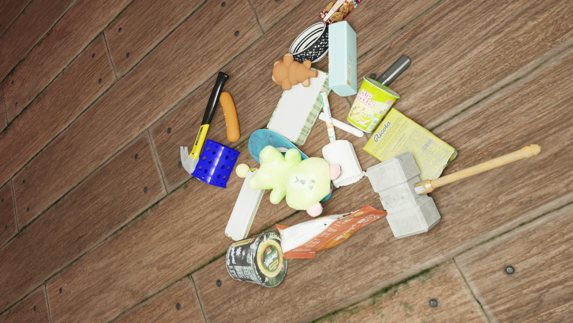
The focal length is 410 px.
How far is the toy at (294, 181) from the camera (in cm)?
98.4
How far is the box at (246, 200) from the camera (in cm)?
114.6
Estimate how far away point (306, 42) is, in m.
1.062
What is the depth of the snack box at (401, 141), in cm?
93.9
